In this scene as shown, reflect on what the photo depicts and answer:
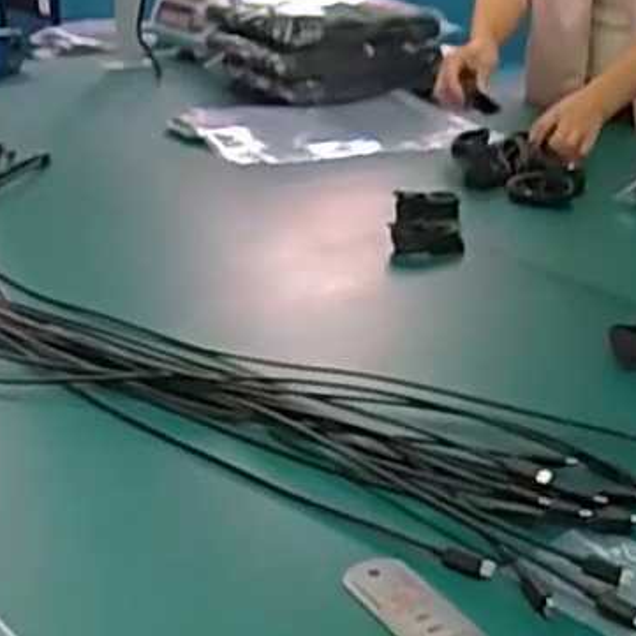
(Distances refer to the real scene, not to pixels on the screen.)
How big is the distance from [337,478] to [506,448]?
0.356 ft

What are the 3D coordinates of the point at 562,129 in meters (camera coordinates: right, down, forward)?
(0.304, -0.234, 1.334)

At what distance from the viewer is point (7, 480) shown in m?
0.679

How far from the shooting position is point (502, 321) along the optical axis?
2.894 feet

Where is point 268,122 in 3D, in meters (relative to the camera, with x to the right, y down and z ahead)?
(-0.070, -0.280, 1.564)

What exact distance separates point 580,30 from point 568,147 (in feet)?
1.295

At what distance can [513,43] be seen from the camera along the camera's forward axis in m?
1.760

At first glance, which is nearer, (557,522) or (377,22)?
(557,522)

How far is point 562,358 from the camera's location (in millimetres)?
820

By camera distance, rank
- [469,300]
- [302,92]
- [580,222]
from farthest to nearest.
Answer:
[302,92]
[580,222]
[469,300]

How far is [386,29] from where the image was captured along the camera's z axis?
1655mm

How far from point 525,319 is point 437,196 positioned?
32.7cm

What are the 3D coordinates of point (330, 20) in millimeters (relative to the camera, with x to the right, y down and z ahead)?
(19, -441, 1619)

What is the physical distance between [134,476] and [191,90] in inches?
43.98

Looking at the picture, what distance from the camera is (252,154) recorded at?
4.480 ft

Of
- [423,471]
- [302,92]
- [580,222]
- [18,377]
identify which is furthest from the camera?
[302,92]

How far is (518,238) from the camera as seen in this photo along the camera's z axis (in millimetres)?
1116

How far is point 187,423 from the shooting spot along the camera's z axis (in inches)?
27.46

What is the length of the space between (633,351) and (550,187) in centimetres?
44.8

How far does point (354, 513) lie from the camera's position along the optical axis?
60.7 centimetres

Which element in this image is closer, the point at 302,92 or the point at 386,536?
the point at 386,536

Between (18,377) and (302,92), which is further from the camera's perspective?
(302,92)

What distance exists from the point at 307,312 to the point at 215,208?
0.994ft
